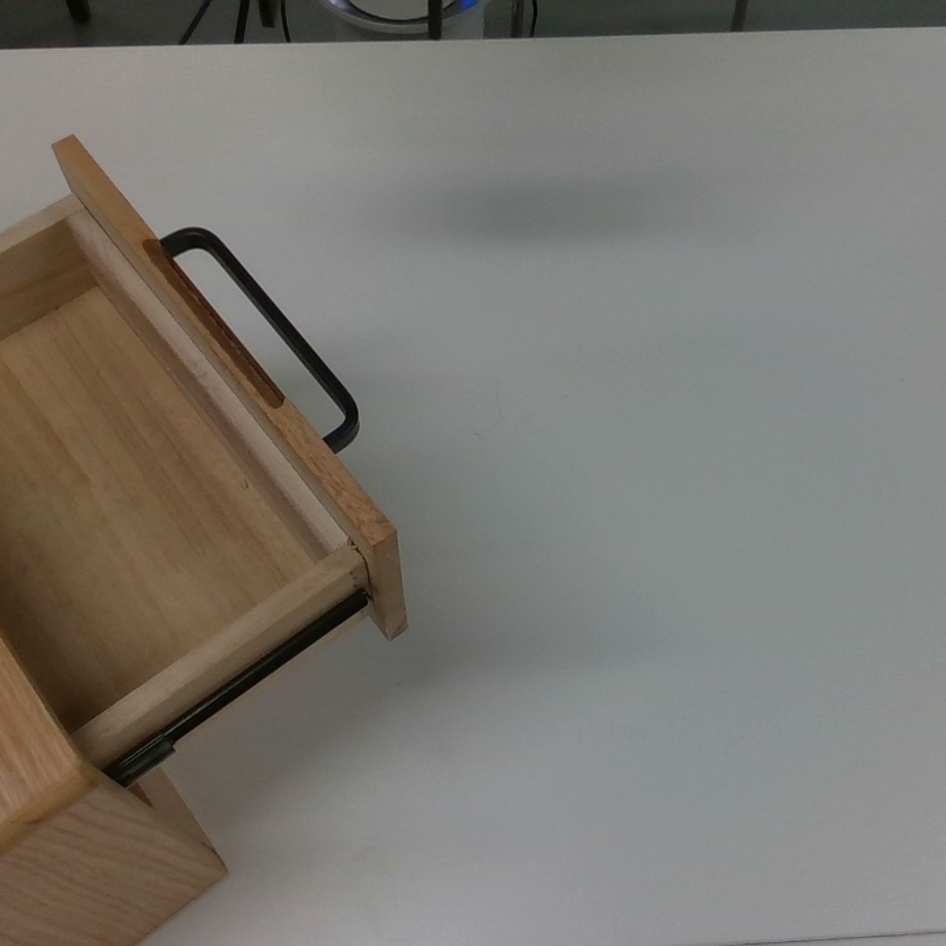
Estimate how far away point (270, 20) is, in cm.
65.1
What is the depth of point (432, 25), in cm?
64.7
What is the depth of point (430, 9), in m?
0.64
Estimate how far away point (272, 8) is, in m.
0.65
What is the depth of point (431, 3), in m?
0.63
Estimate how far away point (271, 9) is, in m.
0.65
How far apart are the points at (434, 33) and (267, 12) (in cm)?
9.2
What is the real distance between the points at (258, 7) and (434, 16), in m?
0.10
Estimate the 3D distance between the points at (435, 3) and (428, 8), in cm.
0.6
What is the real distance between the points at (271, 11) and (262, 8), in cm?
0.8
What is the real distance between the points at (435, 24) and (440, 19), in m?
0.005
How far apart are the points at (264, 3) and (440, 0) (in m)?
0.10
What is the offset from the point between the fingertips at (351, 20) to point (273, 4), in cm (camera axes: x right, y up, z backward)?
-4.2, 0.6, 0.7
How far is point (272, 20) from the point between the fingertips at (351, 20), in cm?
4.4
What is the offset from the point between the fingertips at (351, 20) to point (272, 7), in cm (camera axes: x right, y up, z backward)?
-4.2, 0.3, 1.2
